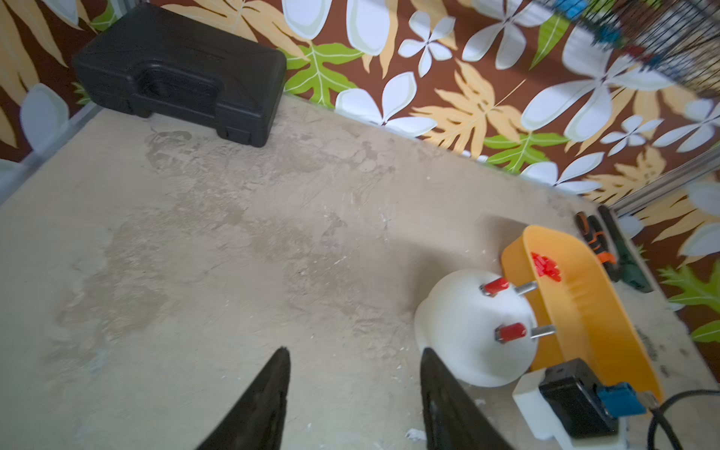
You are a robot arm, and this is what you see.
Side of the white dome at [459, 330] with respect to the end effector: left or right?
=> My answer: right.
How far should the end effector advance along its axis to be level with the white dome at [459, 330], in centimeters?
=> Approximately 12 centimeters.
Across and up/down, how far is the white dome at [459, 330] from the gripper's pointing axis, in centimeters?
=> Shift 10 centimeters to the right and 12 centimeters down.
